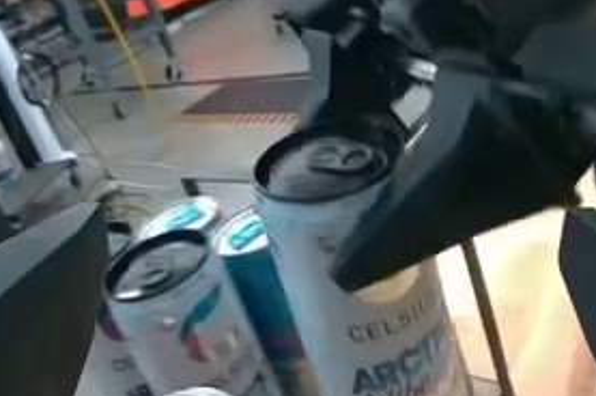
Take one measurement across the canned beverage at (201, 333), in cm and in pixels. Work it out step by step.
Actual span ≈ 5.4 cm
Edges: (138, 365), (244, 312)
Span in the image = √((244 − 138)² + (365 − 312)²) = 119 px
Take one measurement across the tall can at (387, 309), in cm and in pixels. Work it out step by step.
Actual span ≈ 5.4 cm
Edges: (301, 335), (439, 295)
Span in the image = √((439 − 301)² + (335 − 295)²) = 144 px
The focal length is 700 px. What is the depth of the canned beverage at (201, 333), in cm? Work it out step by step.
Depth = focal length × actual span ÷ span in the image = 700 × 5.4 ÷ 119 = 31.8 cm
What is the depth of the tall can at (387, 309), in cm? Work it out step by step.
Depth = focal length × actual span ÷ span in the image = 700 × 5.4 ÷ 144 = 26.3 cm
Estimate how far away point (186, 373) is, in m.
0.32
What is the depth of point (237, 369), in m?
0.33
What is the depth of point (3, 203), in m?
3.35
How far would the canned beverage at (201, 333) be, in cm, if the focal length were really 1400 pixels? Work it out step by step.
Depth = focal length × actual span ÷ span in the image = 1400 × 5.4 ÷ 119 = 63.5 cm
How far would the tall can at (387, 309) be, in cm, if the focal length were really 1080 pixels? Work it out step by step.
Depth = focal length × actual span ÷ span in the image = 1080 × 5.4 ÷ 144 = 40.5 cm
